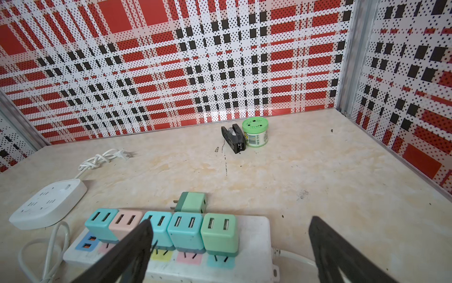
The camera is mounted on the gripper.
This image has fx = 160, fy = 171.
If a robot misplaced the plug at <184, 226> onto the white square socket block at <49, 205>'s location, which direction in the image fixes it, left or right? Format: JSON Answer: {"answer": "right"}
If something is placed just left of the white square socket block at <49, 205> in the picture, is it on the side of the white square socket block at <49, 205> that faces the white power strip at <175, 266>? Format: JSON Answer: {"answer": "no"}
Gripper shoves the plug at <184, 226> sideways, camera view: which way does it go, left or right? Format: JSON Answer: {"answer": "left"}
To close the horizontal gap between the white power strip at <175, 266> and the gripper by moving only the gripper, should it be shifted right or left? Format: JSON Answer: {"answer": "left"}
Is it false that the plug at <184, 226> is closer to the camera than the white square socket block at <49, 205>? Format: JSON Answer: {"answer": "no"}
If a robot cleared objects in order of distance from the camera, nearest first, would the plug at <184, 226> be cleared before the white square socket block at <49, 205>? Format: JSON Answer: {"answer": "yes"}
